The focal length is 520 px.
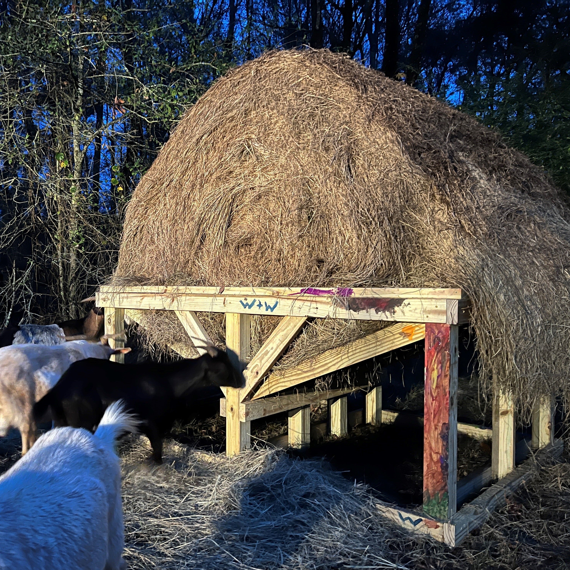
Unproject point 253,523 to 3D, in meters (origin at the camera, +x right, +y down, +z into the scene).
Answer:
(-0.24, 1.82, 4.00)

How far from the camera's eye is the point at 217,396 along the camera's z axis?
836 centimetres

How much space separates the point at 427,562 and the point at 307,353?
201 cm

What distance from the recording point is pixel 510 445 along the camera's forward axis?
5.22 m

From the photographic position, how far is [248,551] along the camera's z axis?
3623 mm

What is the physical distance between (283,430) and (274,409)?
91.3 inches

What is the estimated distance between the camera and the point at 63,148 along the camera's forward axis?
31.9ft

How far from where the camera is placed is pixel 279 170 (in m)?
5.08

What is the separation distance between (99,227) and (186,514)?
6.68 metres

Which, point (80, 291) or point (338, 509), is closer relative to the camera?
point (338, 509)

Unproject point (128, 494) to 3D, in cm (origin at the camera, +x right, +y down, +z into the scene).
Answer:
(-135, 182, 453)

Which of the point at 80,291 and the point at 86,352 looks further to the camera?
the point at 80,291

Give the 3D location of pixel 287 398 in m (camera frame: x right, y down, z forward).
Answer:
(0.03, 1.23, 5.68)

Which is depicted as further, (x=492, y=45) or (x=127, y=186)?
(x=492, y=45)

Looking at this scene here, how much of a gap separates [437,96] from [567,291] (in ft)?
30.1

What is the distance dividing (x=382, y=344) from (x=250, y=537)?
185cm

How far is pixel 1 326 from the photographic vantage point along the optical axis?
9242mm

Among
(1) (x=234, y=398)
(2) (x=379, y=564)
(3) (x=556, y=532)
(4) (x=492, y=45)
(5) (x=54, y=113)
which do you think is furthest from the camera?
(4) (x=492, y=45)

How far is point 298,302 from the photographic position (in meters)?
4.46

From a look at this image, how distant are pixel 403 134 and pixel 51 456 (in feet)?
12.6

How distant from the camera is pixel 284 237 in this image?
4949 mm

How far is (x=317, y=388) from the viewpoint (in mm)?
6082

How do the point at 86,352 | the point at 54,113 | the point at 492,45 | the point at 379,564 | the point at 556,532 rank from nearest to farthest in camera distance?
the point at 379,564, the point at 556,532, the point at 86,352, the point at 54,113, the point at 492,45
